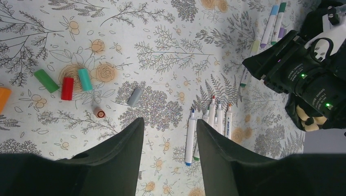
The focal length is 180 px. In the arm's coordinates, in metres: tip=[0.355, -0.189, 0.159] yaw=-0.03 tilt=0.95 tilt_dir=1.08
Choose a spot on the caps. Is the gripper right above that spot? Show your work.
Caps: at (67, 88)
Where the gripper would land: (121, 106)
Error right in the picture ≈ -0.073 m
Error up in the picture ≈ 0.028 m
Picture right, in the arm's axes = (cos(yaw), sin(yaw)) = (cos(-0.03), sin(-0.03)) = (1.000, -0.030)
Picture up, in the arm's axes = (-sin(yaw), cos(yaw)) = (0.030, 1.000)
Move = error right × picture right + error up × picture up = -0.073 × (1.000, -0.030) + 0.028 × (0.030, 1.000) = (-0.072, 0.030) m
Goal = tip + move = (0.355, -0.189) + (-0.072, 0.030) = (0.283, -0.159) m
Distance to move = √((-0.072)² + 0.030²) = 0.078 m
Lined up (within 0.02 m)? 0.078 ≥ 0.02, so no
